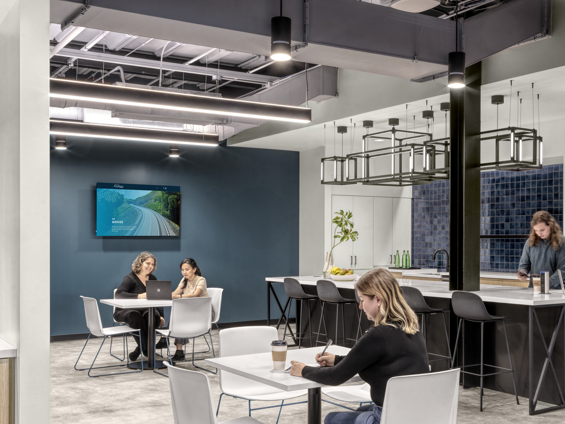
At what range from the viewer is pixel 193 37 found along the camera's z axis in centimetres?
529

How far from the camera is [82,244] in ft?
32.8

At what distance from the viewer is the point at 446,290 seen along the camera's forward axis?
635cm

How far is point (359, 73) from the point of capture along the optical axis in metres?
8.27

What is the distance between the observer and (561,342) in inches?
208

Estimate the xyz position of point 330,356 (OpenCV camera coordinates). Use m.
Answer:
(0.24, 0.73, 3.37)

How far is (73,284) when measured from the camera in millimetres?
9922

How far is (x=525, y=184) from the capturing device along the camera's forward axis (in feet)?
30.5

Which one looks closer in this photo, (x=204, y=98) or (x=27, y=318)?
(x=27, y=318)

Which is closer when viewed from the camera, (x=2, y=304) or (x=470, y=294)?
(x=2, y=304)

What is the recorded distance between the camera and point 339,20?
5420mm

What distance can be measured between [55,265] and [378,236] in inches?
194

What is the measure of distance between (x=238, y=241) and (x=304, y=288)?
302cm

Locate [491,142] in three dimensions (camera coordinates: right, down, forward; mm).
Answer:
(2837, -940, 9002)

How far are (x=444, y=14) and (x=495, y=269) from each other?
436 cm

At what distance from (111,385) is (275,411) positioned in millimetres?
2002

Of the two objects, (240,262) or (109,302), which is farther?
(240,262)

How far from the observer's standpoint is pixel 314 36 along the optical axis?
211 inches

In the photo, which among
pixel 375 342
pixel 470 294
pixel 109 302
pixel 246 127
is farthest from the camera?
pixel 246 127

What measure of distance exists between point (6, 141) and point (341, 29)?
2930mm

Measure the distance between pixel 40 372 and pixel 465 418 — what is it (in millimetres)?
3224

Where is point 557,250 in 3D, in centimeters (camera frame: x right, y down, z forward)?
(251, 35, 597)

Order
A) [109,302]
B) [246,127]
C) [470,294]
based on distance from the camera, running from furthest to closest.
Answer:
1. [246,127]
2. [109,302]
3. [470,294]
